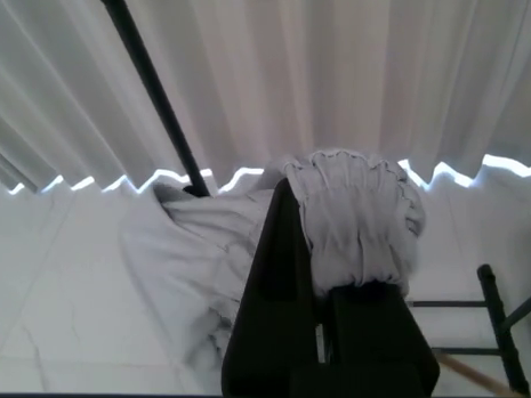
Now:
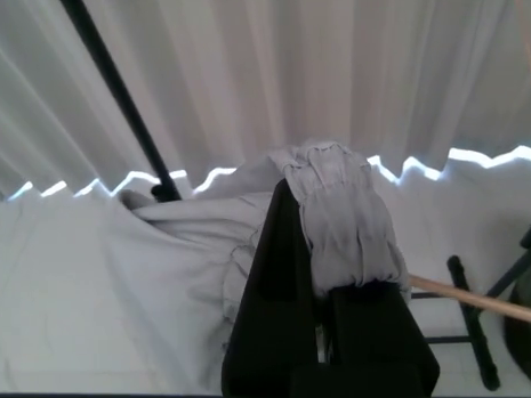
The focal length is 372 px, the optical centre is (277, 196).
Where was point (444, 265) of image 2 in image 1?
[474, 273]
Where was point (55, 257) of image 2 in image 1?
[83, 249]
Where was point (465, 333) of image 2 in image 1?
[494, 346]
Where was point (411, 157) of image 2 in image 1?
[442, 163]
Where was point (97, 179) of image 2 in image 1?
[125, 176]
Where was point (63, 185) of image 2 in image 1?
[91, 180]
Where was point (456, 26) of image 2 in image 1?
[496, 28]
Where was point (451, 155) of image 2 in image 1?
[485, 162]
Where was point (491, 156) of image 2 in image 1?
[528, 165]
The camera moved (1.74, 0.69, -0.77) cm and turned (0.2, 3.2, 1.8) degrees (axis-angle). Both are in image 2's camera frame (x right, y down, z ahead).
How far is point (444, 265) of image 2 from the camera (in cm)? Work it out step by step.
Match in image 1: (474, 273)
Lens distortion: small
Without the rotation = (474, 273) rotated by (-0.2, -3.2, -1.8) degrees = (451, 266)
Disparity in x = 451 - 444 = 7 px, too small to triangulate
Depth ≈ 127.1 cm
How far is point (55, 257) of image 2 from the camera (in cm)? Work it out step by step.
Match in image 1: (83, 249)
Lens distortion: small
Without the rotation = (83, 249) rotated by (-0.2, -3.2, -1.8) degrees = (58, 259)
Disparity in x = 58 - 55 = 3 px, too small to triangulate
Depth ≈ 143.3 cm
